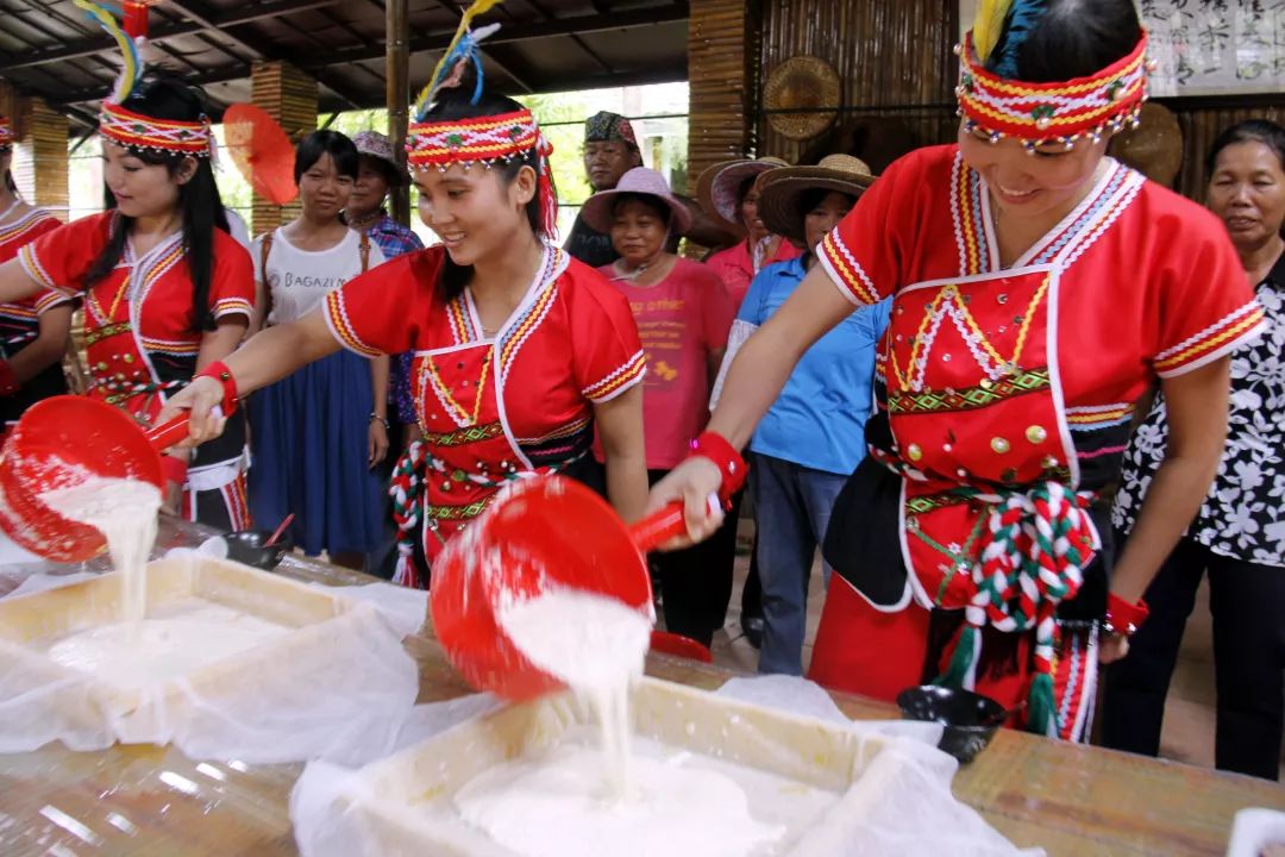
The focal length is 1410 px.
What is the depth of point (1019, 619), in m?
2.301
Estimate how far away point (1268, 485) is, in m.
3.141
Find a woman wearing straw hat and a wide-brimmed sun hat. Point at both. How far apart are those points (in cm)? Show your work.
Woman wearing straw hat: at (806, 405), depth ≈ 396.8 cm
Wide-brimmed sun hat: at (802, 182), depth ≈ 381.5 cm
Difference across the image ≈ 60.1 cm
Depth difference = 396.8 − 381.5 = 15.3 cm
Distance = √(difference across the image² + depth difference²) = √(60.1² + 15.3²) = 62.0 cm
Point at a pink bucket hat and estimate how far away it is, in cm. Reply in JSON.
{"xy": [644, 188], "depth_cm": 408.7}
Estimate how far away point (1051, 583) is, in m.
2.249
